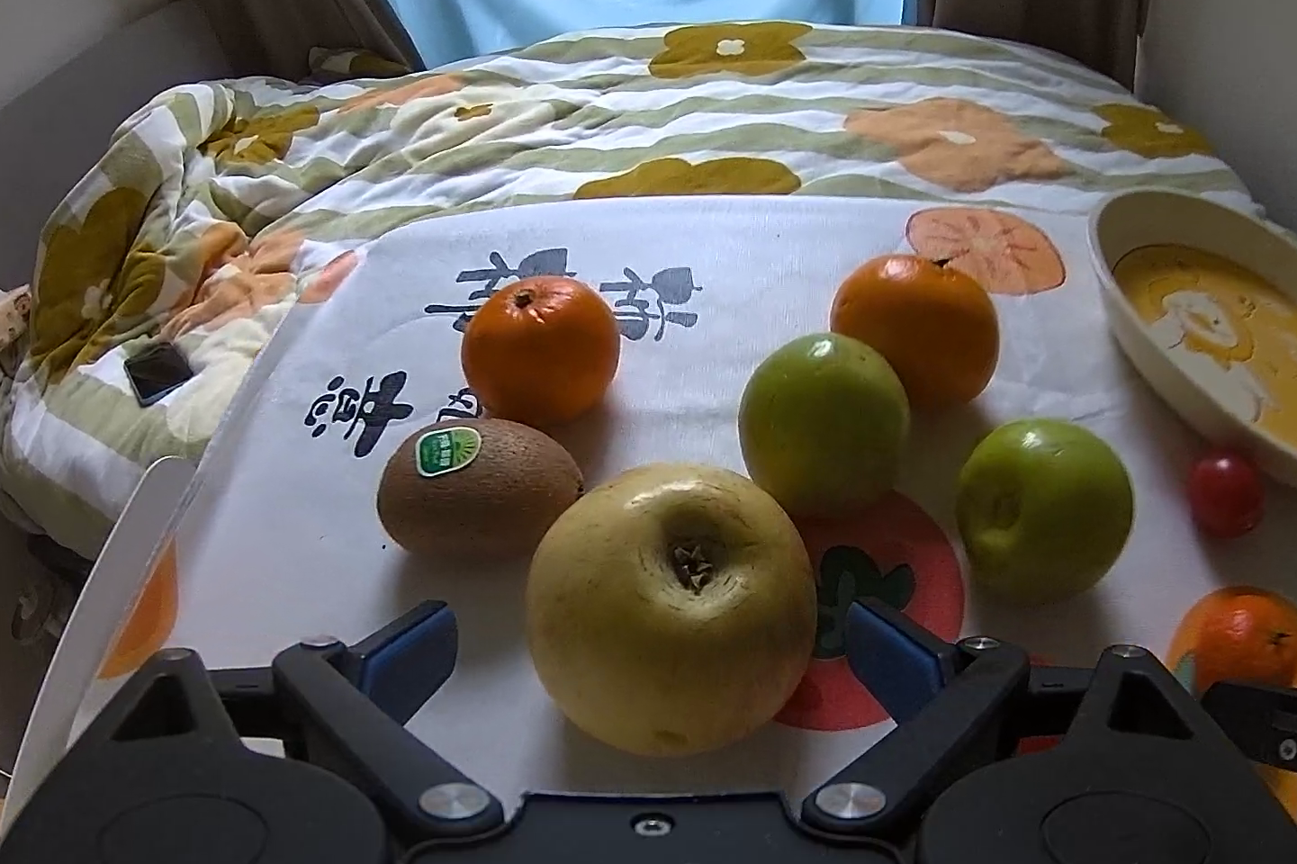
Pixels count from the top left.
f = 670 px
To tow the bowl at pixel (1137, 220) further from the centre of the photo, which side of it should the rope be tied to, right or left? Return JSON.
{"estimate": "right"}

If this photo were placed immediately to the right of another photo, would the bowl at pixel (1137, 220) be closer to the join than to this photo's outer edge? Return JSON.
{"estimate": "no"}

